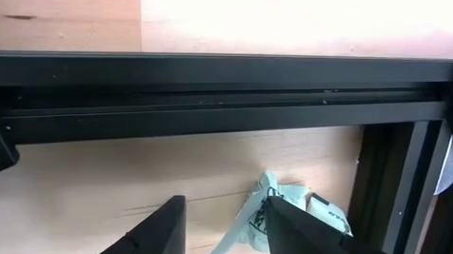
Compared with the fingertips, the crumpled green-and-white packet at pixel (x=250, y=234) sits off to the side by 1 cm right.
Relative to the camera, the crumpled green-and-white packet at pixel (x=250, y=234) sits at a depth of 12 cm.
